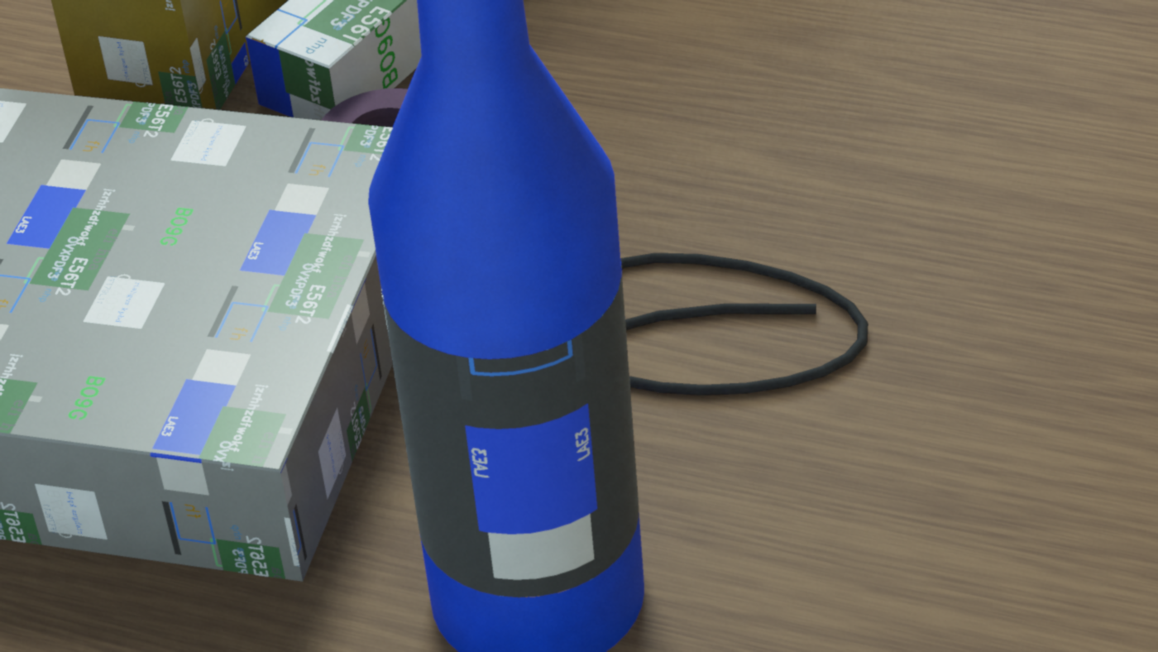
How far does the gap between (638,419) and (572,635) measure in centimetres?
12.2

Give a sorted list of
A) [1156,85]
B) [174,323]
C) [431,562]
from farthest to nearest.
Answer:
[1156,85] > [174,323] > [431,562]

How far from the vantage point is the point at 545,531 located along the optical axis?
0.863m

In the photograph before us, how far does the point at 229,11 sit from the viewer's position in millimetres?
1148

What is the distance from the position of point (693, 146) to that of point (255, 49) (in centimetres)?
19.2

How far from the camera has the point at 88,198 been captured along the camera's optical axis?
3.362ft

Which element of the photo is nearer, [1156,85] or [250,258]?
[250,258]

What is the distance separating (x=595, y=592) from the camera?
2.931 ft

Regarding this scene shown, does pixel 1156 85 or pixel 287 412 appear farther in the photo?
pixel 1156 85

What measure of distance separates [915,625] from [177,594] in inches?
10.32

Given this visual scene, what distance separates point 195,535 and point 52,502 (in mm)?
54

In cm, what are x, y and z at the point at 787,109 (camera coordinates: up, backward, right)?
(9.2, -112.9, 8.9)

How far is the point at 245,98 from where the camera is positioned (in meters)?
1.160

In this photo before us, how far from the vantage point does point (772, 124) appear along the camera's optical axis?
44.19 inches

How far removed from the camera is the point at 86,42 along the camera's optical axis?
1.128 meters

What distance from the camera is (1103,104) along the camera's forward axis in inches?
44.00

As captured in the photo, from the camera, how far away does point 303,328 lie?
96.2 cm

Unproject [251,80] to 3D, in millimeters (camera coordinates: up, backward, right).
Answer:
(108, -1169, -145)

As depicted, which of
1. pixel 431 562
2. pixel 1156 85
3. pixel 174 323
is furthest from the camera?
pixel 1156 85

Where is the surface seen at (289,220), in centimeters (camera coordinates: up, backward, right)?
(4.0, -100.7, -11.0)

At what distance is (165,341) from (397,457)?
3.85 inches

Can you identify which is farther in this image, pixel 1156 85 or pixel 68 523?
pixel 1156 85

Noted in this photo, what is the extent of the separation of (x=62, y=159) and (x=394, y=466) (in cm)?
18.7
